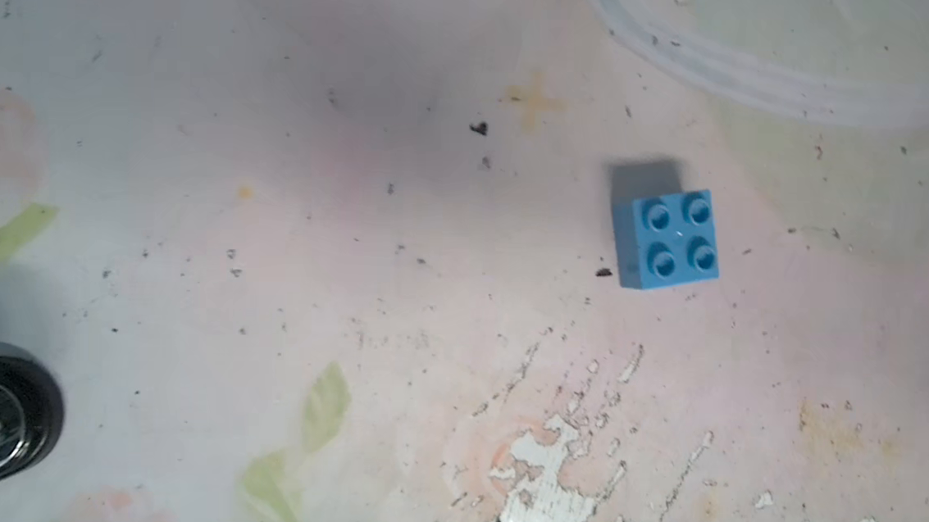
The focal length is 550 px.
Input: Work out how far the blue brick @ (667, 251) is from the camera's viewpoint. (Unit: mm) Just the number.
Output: 200
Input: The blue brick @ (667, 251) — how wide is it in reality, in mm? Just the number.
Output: 36
